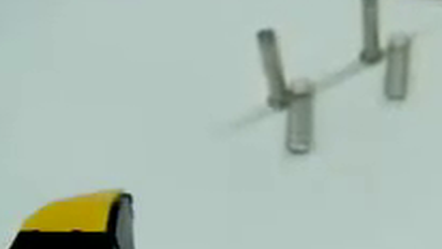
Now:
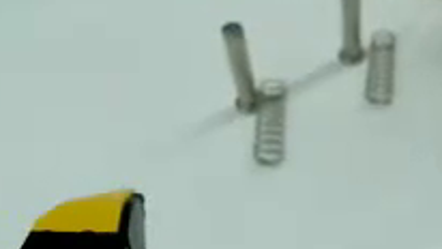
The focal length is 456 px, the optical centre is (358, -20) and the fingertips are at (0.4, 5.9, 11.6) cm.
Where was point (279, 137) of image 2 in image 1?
[308, 131]
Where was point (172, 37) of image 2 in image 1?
[205, 42]
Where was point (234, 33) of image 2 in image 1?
[267, 38]
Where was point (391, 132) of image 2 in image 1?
[409, 126]
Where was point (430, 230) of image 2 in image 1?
out of view
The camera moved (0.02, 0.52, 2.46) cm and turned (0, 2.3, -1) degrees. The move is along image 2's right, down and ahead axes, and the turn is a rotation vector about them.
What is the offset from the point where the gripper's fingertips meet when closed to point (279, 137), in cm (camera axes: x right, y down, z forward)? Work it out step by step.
Match in image 1: (308, 131)
Lens distortion: too large to triangulate
Depth: about 23.4 cm
Right of the camera: about -4.3 cm
Down from the camera: about 8.5 cm
Offset = (right, down, depth) - fingertips = (-4.3, 8.5, 23.4) - (0.4, 5.9, 11.6) = (-4.7, 2.6, 11.8) cm
Between the fingers? no
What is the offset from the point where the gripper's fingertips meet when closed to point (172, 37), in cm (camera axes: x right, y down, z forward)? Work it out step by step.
Match in image 1: (205, 42)
Lens distortion: too large to triangulate
Depth: about 30.4 cm
Right of the camera: about -13.3 cm
Down from the camera: about 4.0 cm
Offset = (right, down, depth) - fingertips = (-13.3, 4.0, 30.4) - (0.4, 5.9, 11.6) = (-13.7, -1.9, 18.8) cm
Between the fingers? no
